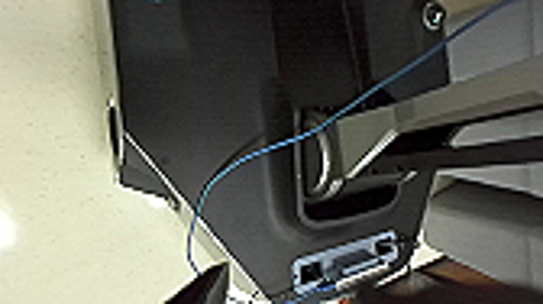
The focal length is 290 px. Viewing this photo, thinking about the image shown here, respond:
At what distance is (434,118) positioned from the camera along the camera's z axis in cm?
28.0

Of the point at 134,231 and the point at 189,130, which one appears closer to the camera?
the point at 189,130

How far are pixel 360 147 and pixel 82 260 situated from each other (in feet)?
2.106

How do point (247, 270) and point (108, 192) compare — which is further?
point (108, 192)

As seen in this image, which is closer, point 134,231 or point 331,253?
point 331,253

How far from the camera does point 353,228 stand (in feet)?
1.629

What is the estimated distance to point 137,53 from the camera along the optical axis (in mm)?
377

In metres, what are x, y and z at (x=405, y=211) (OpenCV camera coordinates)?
(0.258, 0.115, 0.563)

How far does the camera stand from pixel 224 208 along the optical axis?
403 millimetres

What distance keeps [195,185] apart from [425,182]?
455mm

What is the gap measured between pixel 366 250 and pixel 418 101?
30.9 centimetres

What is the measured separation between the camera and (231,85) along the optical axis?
416mm

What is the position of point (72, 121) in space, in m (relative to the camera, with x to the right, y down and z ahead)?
(-0.409, -0.064, 0.602)

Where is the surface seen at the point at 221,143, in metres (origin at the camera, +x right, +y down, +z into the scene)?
(-0.069, -0.012, 0.406)

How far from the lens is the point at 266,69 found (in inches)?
17.14

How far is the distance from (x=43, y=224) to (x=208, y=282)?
67.8 cm

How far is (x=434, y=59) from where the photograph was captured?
23.80 inches

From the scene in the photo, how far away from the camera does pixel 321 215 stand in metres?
0.458

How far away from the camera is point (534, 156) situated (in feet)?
0.720

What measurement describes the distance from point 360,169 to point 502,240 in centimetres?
79.2

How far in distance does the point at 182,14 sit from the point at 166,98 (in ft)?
0.395
